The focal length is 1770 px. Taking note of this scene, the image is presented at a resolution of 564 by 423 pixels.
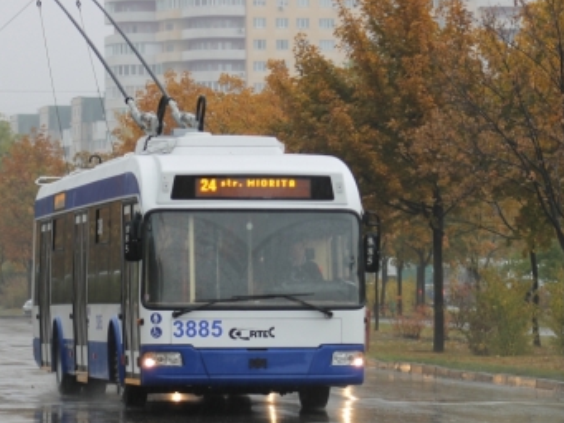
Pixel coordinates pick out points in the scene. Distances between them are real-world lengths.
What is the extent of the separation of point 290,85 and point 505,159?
10040 mm

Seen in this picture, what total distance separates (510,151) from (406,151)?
2.83m

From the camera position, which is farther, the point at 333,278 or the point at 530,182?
the point at 530,182

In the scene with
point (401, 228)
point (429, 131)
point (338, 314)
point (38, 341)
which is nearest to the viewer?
point (338, 314)

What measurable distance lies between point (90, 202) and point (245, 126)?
3099 cm

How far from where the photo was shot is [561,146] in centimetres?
3219

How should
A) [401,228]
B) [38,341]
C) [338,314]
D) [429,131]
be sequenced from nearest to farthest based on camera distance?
[338,314] < [38,341] < [429,131] < [401,228]

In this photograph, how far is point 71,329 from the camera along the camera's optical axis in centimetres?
2470

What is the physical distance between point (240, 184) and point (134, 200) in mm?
1286

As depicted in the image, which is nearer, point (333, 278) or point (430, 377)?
point (333, 278)

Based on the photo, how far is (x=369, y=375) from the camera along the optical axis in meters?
30.9

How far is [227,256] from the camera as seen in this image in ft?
65.3

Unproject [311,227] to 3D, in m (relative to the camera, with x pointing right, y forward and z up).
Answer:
(0.34, 20.24, -0.18)

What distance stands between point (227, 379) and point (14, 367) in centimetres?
1357

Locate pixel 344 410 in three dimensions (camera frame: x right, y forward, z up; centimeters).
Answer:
(77, 2157, -243)

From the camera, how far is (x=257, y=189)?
20.3 m

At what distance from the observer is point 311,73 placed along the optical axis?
37.9 metres

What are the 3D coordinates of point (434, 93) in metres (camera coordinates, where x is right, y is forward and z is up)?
(3.06, 35.78, 2.38)

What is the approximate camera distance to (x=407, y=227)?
43.0 metres

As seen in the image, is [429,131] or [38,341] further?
[429,131]

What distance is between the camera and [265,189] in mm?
20325

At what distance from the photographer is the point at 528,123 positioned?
31.5 m

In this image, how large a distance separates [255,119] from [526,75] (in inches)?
821
